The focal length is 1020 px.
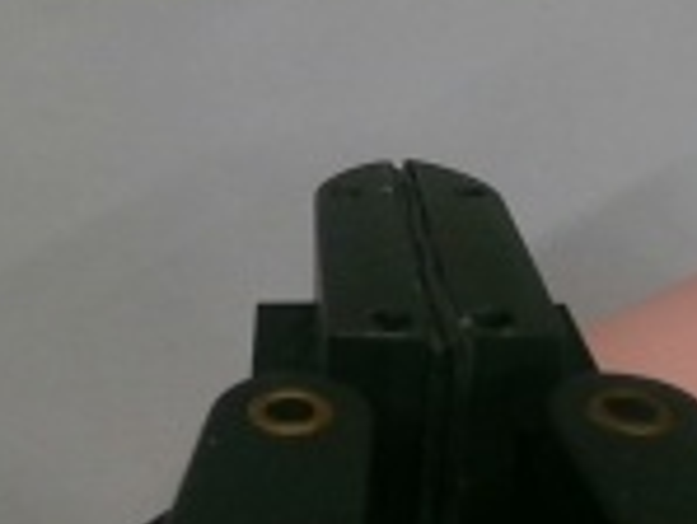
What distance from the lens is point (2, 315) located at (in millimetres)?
133

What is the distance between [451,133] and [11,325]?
0.225 feet

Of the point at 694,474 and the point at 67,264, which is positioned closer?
the point at 694,474

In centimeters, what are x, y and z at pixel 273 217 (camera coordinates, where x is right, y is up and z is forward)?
(-1.1, 0.6, 14.3)

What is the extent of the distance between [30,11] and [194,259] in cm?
5.0

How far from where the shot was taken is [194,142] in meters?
0.15

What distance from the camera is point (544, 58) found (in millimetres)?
158

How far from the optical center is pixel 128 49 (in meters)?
0.15

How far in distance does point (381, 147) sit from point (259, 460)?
0.301 ft

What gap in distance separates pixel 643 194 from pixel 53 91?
8.8 cm

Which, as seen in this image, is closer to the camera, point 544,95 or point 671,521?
point 671,521

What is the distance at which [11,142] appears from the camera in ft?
0.47

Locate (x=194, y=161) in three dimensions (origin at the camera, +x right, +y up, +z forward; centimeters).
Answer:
(-2.2, 1.5, 14.5)

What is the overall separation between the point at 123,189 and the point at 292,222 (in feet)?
0.08

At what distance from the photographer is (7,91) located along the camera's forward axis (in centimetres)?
14.7

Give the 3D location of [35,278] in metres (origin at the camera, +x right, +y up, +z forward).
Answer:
(-0.042, -0.002, 0.135)

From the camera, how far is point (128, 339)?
133 mm

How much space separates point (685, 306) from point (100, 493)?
7.2cm

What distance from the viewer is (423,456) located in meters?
0.07

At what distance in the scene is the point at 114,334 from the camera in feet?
0.44
